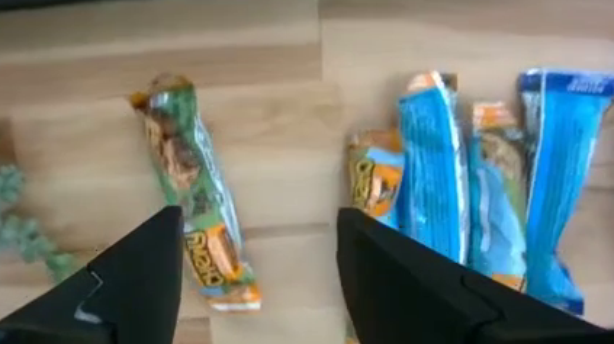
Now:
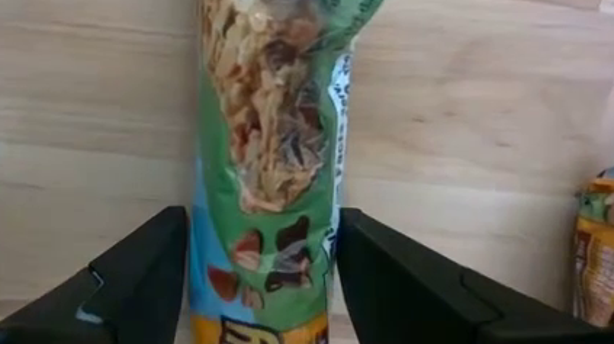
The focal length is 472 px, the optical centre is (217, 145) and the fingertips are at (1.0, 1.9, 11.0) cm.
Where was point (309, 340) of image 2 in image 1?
[217, 232]
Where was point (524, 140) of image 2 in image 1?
[314, 133]
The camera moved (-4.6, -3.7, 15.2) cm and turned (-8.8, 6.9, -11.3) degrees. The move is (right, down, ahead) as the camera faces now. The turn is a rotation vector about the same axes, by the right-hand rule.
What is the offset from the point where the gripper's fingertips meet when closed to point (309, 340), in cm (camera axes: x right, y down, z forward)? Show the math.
Match in image 1: (217, 232)
Lens distortion: small
Corrected for the turn = (217, 232) rotated by (8.8, -6.9, 11.3) degrees = (151, 152)
Shift in y = 152 - 340 = -188 px
Pixels from centre = 152 - 145 = 7 px
Depth = (focal length · move down - pixels from centre · move ahead) / shift = (472 · (-3.7) - 7 · 15.2) / (-188) = (-1746.4 - 106.4) / (-188) = -1852.8 / (-188) = 9.9 cm
Right of the camera = (x - centre x) · depth / focal length = (309 - 217) · 9.9 / 472 = 1.9 cm
Down from the camera = (y - centre y) · depth / focal length = (340 - 145) · 9.9 / 472 = 4.1 cm
From the fingertips = (right, down, depth) - fingertips = (1.9, 4.1, 9.9) - (1.0, 1.9, 11.0) = (0.9, 2.2, -1.1) cm
Would the fingertips close on that exact spot? maybe
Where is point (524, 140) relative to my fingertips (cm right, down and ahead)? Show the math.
Match in image 1: (314, 133)
Lens distortion: small
Corrected for the turn = (314, 133) rotated by (8.8, -6.9, 11.3) degrees = (265, 75)
Shift in x = 265 - 524 = -259 px
Pixels from centre = 265 - 217 = 48 px
Depth = (focal length · move right - pixels from centre · move ahead) / shift = (472 · (-4.6) - 48 · 15.2) / (-259) = (-2171.2 - 729.6) / (-259) = -2900.8 / (-259) = 11.2 cm
Right of the camera = (x - centre x) · depth / focal length = (524 - 217) · 11.2 / 472 = 7.3 cm
Down from the camera = (y - centre y) · depth / focal length = (140 - 145) · 11.2 / 472 = -0.1 cm
From the fingertips = (right, down, depth) - fingertips = (7.3, -0.1, 11.2) - (1.0, 1.9, 11.0) = (6.3, -2.0, 0.2) cm
Would the fingertips close on that exact spot? no
